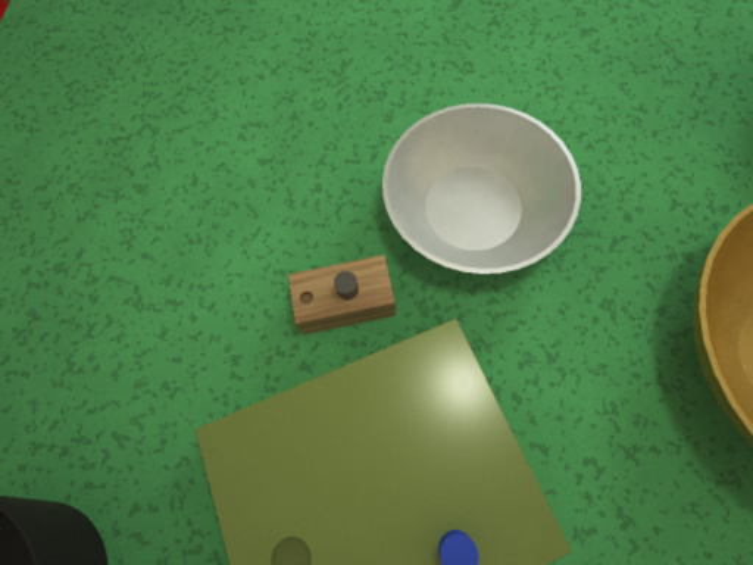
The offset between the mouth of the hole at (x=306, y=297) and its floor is 6 mm.
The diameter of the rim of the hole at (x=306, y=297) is 9 mm.
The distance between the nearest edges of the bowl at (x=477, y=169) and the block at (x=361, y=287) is 16 mm.
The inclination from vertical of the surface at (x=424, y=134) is 29 degrees.
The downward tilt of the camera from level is 70 degrees.
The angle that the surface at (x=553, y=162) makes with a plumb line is 30 degrees.
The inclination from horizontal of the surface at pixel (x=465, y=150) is 42 degrees.
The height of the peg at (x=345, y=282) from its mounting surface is 13 mm.
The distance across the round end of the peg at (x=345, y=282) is 14 mm.
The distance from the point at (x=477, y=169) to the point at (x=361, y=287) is 129 mm.
